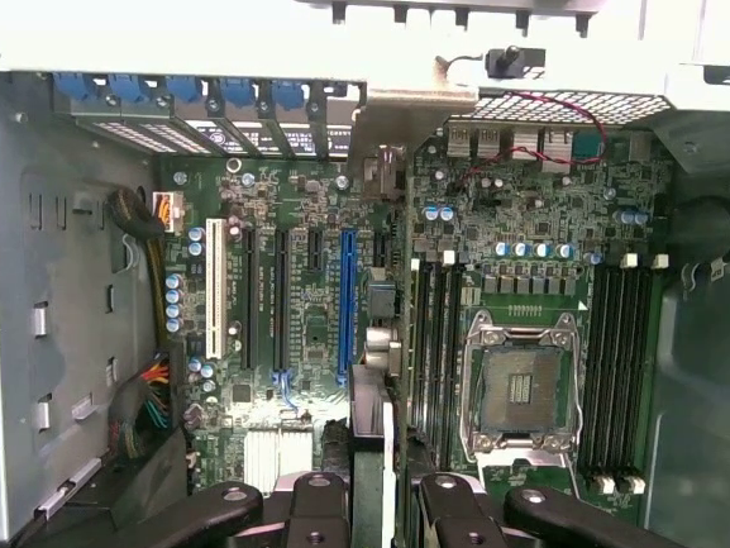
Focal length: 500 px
[INFO] depth to the motherboard at 301,284: 32 cm.
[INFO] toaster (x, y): Not visible.
